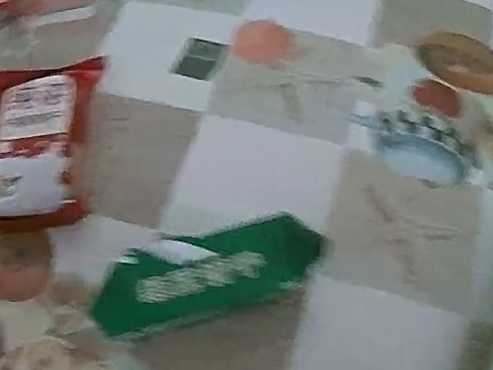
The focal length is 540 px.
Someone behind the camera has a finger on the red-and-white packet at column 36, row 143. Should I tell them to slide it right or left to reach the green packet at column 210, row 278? right
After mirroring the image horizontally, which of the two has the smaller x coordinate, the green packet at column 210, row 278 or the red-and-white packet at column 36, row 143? the green packet
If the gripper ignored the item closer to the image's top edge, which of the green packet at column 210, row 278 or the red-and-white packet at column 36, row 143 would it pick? the green packet
